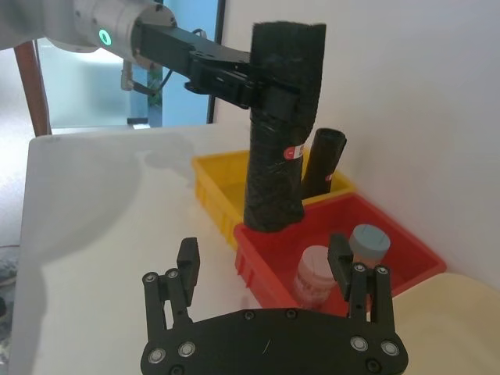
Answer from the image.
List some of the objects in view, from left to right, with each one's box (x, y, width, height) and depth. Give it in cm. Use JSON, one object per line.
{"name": "yellow plastic bin", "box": [192, 150, 163, 100], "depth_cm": 57.6}
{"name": "red plastic bin", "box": [234, 194, 212, 121], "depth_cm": 44.8}

